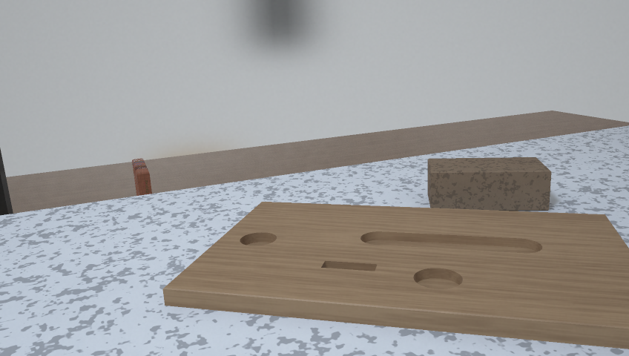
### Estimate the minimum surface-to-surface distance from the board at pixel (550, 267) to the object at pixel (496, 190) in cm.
about 2 cm

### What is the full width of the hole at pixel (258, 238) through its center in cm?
about 2 cm

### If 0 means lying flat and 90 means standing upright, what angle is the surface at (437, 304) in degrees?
about 0 deg

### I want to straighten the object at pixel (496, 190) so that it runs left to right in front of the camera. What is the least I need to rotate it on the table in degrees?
about 8 deg

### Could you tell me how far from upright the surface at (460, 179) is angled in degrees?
about 0 deg

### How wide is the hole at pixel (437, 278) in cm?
about 2 cm

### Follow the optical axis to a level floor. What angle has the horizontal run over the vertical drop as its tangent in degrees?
about 75 deg

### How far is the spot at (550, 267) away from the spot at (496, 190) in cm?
about 11 cm

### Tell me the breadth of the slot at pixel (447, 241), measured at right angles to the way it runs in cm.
about 2 cm

